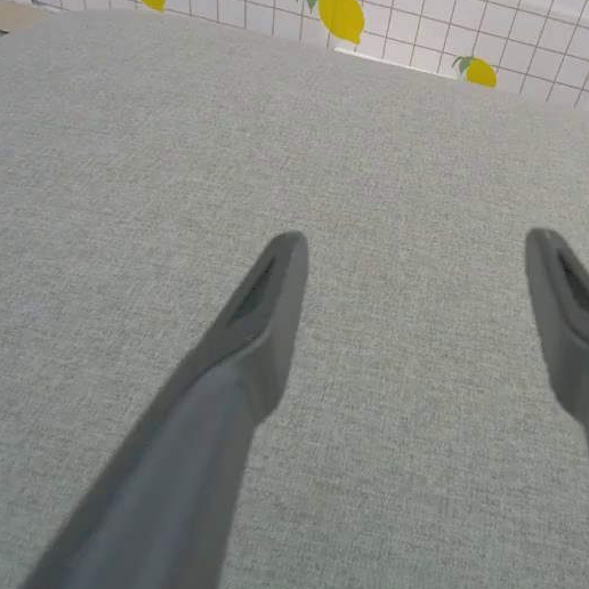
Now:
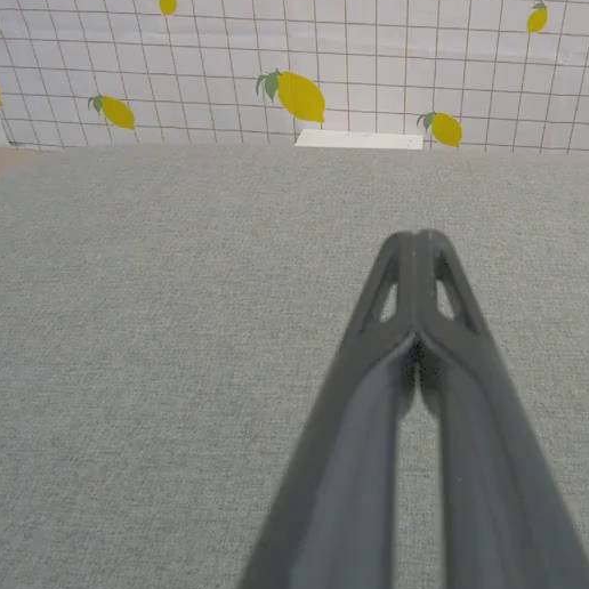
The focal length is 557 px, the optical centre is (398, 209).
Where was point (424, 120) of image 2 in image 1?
[460, 63]
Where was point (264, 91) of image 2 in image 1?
out of view
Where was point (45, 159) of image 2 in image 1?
[90, 13]
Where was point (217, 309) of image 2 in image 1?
[273, 193]
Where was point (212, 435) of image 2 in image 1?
hidden
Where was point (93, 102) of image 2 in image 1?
out of view
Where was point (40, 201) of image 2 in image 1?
[86, 53]
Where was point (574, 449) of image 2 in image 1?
out of view
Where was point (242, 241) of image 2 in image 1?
[300, 133]
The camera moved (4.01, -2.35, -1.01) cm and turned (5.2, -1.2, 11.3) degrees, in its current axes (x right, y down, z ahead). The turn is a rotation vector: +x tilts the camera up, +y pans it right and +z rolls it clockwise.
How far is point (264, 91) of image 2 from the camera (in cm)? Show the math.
Same point in image 1: out of view, so can't triangulate
Depth ≈ 95.4 cm
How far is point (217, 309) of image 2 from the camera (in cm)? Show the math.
Same point in image 1: (273, 193)
Lens distortion: small
With the camera's turn undone = (273, 193) rotated by (-5.2, 1.2, -11.3) degrees = (289, 267)
Disparity in x = 289 - 217 = 72 px
Pixels from centre = 289 - 398 = -109 px
Depth = (focal length * move right - pixels from centre * move ahead) / disparity = (557 * 4.01 - (-109) * (-1.01)) / 72 = (2233.57 - 110.09) / 72 = 2123.48 / 72 = 29.5 cm
